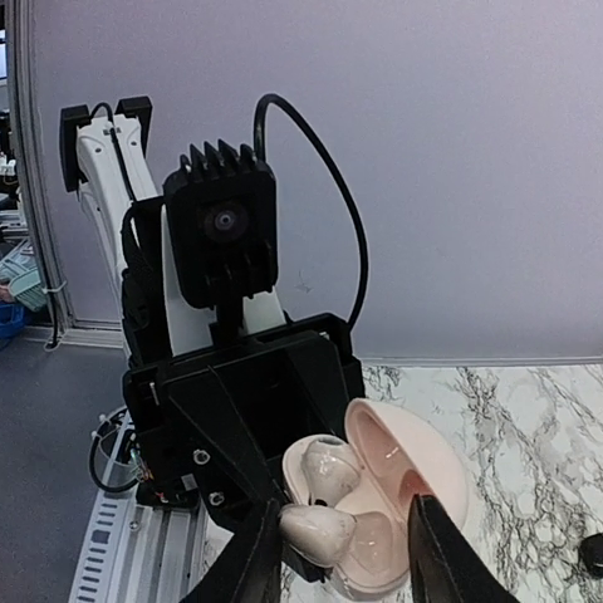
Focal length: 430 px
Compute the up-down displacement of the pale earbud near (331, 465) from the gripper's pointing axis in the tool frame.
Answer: up: 5 millimeters
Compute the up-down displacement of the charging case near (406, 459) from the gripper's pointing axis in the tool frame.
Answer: up: 9 millimeters
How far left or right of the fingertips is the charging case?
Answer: right: 14 millimeters
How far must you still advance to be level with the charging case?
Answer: ~11 millimeters
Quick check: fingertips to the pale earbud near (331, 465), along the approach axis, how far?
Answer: ~13 millimeters
